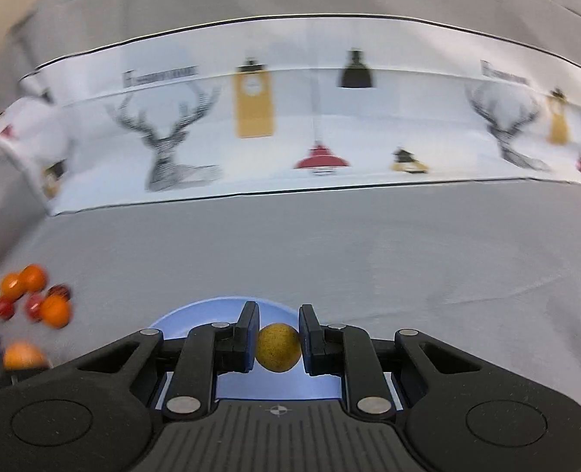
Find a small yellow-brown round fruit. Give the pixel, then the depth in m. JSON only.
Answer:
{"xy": [277, 348], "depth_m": 0.116}

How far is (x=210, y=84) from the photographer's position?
1.515ft

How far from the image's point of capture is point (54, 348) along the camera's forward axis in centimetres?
26.2

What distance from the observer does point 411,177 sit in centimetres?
44.3

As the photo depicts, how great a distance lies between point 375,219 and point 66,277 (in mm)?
396

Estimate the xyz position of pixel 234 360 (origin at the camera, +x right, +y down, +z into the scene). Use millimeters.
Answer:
(-17, 37, 90)

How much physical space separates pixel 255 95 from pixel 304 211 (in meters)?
0.214

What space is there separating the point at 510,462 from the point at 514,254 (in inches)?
14.94

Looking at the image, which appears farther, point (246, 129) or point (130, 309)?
point (246, 129)

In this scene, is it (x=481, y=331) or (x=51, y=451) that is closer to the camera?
(x=51, y=451)

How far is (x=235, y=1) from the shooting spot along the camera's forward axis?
394 mm

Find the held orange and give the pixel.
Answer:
(23, 355)

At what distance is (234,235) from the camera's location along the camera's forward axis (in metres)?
0.379

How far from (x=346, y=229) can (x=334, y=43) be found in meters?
0.291

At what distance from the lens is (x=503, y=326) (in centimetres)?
26.3

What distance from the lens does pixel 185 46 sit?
428 mm

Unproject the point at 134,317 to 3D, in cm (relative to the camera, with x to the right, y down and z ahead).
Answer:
(-16.0, 8.4, 29.8)

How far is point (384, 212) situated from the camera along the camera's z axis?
0.394 m

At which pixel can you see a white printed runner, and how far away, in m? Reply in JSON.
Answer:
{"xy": [283, 118], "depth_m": 0.485}

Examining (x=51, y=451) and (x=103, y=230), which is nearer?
(x=51, y=451)
